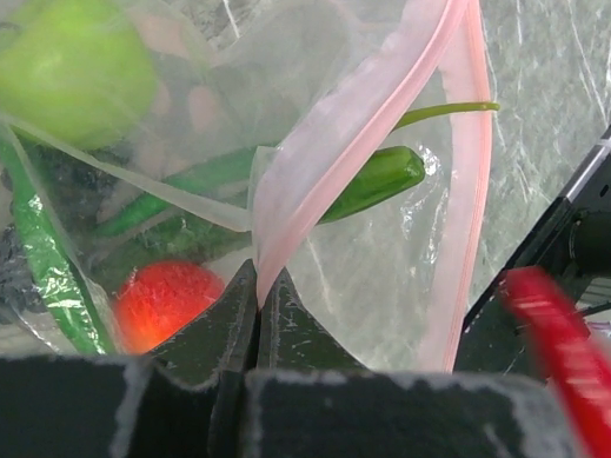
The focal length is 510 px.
(1) Less than 40 inches between the lens and the spot at pixel (x=496, y=266)? True or false?
Solution: true
(2) Distance, the spot at pixel (x=406, y=320) to the spot at pixel (x=178, y=374) (inches)?
Solution: 15.0 inches
(3) Could you estimate how far the spot at pixel (x=406, y=320) is from the camera (inches)?
Solution: 17.1 inches
